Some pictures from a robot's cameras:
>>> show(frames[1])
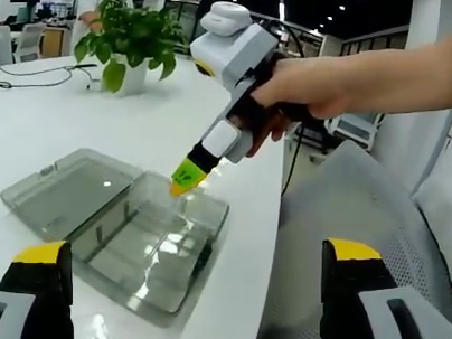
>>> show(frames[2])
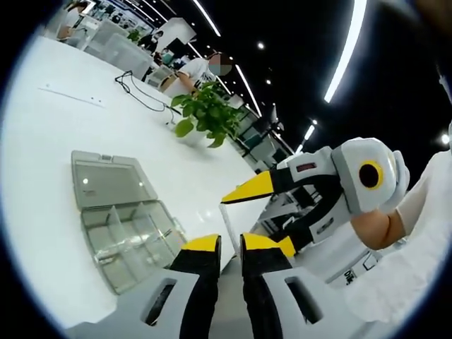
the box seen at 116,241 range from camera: 162 millimetres
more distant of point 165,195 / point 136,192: point 165,195
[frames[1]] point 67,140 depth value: 365 millimetres
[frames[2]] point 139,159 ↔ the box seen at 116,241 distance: 241 millimetres
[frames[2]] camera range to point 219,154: 1072 millimetres
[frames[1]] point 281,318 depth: 222 millimetres
